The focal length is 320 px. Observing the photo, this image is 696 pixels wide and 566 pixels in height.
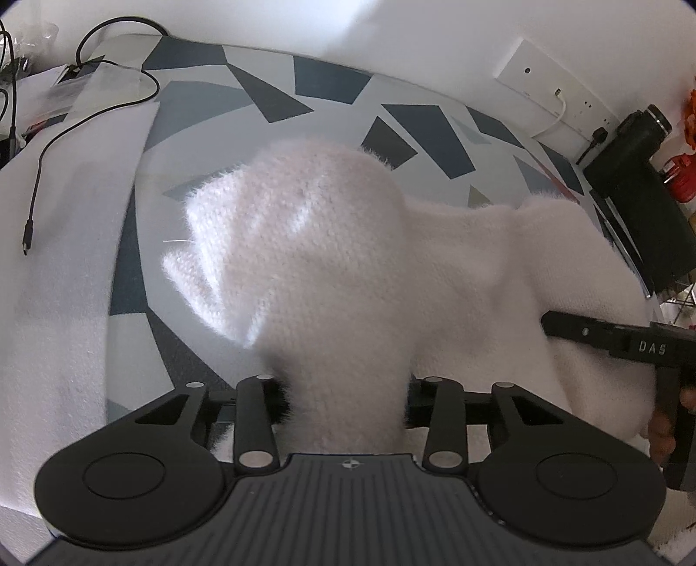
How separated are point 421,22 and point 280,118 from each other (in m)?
0.261

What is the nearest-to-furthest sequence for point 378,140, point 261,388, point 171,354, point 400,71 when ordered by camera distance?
point 261,388 → point 171,354 → point 378,140 → point 400,71

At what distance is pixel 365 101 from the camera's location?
0.330 meters

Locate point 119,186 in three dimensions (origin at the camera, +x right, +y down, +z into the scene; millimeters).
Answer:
(-169, -73, 185)

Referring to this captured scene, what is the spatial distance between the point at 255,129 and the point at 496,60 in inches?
15.37

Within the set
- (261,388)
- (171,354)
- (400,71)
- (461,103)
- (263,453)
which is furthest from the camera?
(461,103)

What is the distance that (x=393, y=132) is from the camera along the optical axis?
0.314 metres

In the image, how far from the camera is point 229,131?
0.789 feet

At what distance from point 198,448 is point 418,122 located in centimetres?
38.4

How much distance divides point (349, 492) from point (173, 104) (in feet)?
1.078

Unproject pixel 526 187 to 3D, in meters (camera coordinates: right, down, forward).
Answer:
(0.235, -0.131, 0.370)

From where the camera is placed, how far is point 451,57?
0.370 meters

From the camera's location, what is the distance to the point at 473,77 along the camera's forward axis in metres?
0.398

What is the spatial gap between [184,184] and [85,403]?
159 mm

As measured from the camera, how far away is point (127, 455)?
0.169ft

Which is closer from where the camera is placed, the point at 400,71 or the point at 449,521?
the point at 449,521

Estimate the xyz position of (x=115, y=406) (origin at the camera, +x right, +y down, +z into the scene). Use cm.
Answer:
(-12.1, 6.2, 12.6)

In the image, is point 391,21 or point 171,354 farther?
point 391,21

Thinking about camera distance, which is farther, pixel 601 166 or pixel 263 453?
pixel 601 166

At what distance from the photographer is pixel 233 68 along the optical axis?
292 millimetres

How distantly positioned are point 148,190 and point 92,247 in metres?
0.058

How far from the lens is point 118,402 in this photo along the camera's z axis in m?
0.128

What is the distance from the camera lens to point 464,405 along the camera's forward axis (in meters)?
0.085
